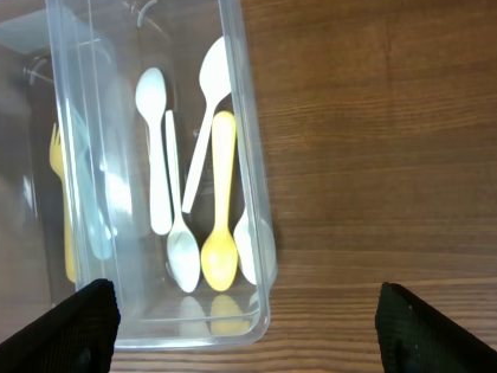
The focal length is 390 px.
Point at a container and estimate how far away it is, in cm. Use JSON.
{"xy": [1, 30], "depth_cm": 35.5}
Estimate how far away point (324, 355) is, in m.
0.327
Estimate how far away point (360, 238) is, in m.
0.326
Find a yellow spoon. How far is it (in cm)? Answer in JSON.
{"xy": [219, 256], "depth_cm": 33.9}
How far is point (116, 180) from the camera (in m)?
0.355
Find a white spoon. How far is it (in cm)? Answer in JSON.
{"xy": [150, 88], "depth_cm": 37.1}
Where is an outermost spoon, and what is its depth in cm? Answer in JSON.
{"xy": [182, 243], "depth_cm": 35.3}
